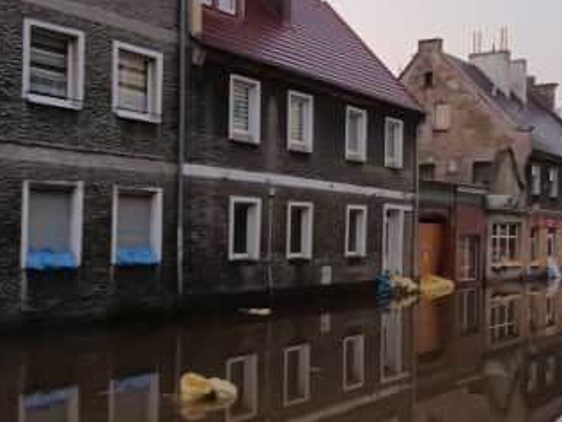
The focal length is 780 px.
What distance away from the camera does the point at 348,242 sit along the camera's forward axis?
22707 millimetres

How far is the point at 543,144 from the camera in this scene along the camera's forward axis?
114 ft

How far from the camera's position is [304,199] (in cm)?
2098

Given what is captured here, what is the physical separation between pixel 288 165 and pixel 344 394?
11.8 m

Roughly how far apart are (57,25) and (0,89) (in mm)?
1860

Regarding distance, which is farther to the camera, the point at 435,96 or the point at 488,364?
the point at 435,96

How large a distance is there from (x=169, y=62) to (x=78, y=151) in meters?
3.20

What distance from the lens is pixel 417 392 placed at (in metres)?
9.58

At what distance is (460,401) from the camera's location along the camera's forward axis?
361 inches

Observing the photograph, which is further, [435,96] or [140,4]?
[435,96]

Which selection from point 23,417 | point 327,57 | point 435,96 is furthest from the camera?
point 435,96

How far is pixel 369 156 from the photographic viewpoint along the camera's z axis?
23.8 metres

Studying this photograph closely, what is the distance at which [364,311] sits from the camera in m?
18.8

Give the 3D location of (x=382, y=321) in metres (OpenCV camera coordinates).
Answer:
(2.20, 2.42, 16.71)

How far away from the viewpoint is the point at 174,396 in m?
8.92

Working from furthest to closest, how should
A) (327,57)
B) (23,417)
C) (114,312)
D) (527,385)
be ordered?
(327,57), (114,312), (527,385), (23,417)

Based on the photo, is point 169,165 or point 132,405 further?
point 169,165

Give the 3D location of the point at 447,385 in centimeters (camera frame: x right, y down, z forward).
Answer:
(222, 233, 1010)

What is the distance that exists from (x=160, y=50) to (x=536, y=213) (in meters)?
21.4

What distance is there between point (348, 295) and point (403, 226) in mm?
4202

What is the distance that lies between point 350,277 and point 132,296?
7796 millimetres

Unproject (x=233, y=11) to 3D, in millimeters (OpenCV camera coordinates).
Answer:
(-1224, -5299, 21223)

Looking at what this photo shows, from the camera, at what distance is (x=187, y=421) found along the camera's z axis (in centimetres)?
777
